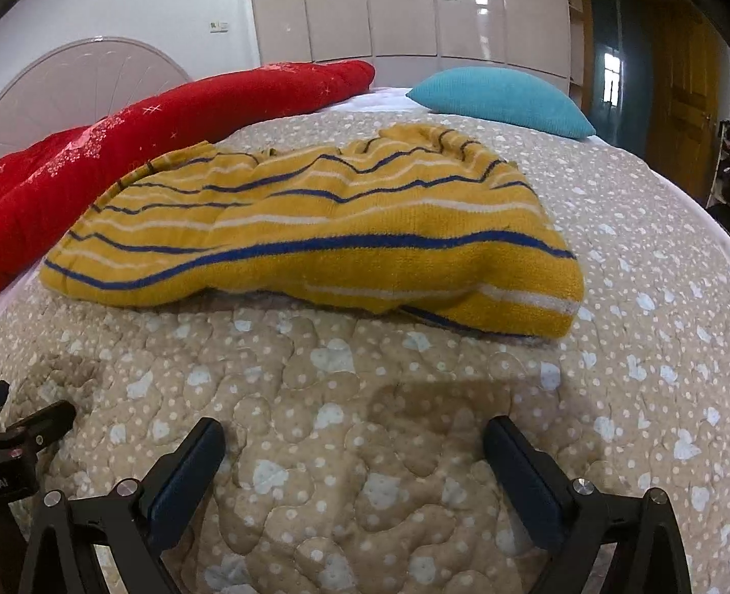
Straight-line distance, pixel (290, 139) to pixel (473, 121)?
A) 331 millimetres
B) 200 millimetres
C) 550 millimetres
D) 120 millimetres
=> A) 331 millimetres
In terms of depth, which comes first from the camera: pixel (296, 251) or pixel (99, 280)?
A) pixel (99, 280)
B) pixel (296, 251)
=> B) pixel (296, 251)
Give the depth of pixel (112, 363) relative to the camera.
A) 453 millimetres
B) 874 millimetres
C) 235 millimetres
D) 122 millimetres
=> D) 122 millimetres
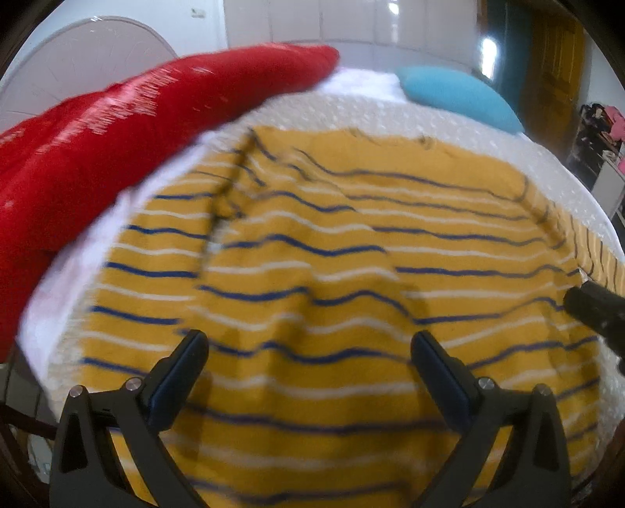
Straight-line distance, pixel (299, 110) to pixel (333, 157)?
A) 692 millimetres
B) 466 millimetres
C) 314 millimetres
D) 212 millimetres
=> D) 212 millimetres
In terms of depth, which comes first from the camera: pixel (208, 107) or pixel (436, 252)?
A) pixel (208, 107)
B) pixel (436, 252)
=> B) pixel (436, 252)
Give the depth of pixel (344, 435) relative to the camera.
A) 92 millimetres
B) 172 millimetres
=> A) 92 millimetres
